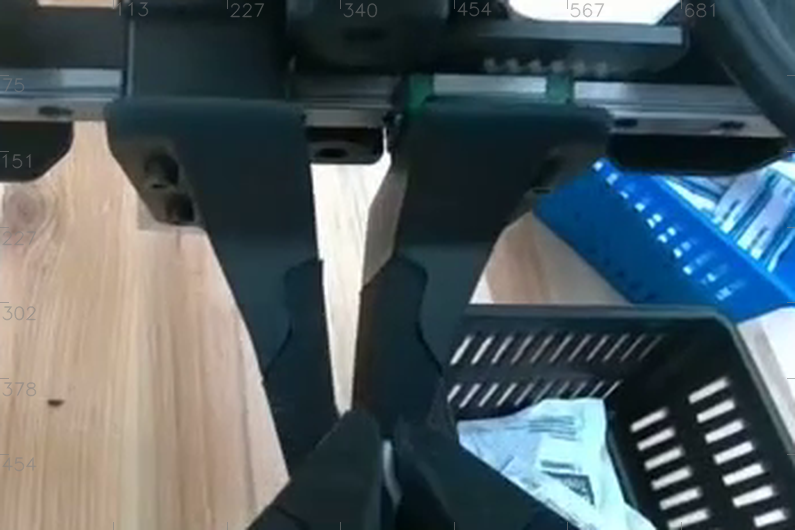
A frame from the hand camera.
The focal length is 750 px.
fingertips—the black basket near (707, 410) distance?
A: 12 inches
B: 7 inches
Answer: B
